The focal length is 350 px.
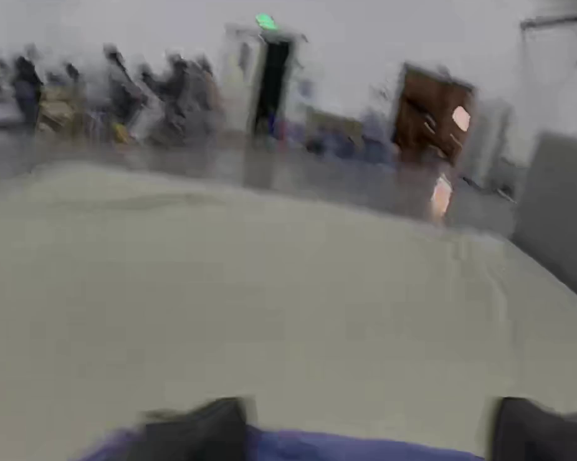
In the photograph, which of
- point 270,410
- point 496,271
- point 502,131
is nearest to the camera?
point 270,410

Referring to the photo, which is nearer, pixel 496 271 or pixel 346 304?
pixel 346 304

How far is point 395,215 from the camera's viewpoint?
11.434 ft

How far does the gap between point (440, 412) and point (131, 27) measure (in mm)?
8193

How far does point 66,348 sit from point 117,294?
0.166 m

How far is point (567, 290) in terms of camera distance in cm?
89.0

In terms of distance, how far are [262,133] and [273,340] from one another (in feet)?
23.368

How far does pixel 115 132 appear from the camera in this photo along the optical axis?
4.645m

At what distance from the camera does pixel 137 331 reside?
53.8cm

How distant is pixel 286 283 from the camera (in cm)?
75.8

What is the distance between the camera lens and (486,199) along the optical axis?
548.4 cm

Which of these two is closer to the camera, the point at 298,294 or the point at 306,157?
the point at 298,294

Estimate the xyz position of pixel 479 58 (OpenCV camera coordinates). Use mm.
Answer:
(3790, -3690, 6080)

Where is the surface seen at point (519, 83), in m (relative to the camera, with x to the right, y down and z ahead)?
(4.851, -3.314, 6.136)

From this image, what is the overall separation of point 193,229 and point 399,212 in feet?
9.934

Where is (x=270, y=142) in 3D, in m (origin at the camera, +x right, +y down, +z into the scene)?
(-0.369, -1.662, 6.636)

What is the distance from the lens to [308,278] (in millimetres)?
796

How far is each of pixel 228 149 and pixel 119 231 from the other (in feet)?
15.410

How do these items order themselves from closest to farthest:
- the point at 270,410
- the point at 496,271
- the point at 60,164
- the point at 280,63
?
the point at 270,410
the point at 496,271
the point at 60,164
the point at 280,63

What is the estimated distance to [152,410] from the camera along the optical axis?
1.309ft

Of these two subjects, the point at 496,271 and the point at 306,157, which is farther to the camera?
the point at 306,157

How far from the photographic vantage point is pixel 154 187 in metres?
1.253

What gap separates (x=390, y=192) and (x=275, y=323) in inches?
162.97
